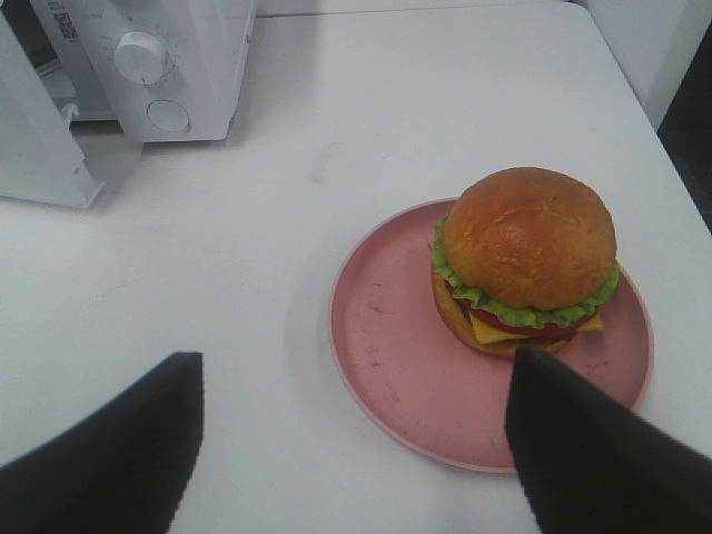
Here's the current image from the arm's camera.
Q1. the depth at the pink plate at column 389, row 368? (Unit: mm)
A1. Approximately 379mm.

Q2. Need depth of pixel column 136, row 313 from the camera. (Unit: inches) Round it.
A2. 16in from the camera.

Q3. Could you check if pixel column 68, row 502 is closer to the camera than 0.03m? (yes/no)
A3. no

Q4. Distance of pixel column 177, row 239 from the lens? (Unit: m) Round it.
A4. It's about 0.46m away.

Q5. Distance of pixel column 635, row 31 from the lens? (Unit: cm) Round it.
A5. Pixel column 635, row 31 sits about 58cm away.

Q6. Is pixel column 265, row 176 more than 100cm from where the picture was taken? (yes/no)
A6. no

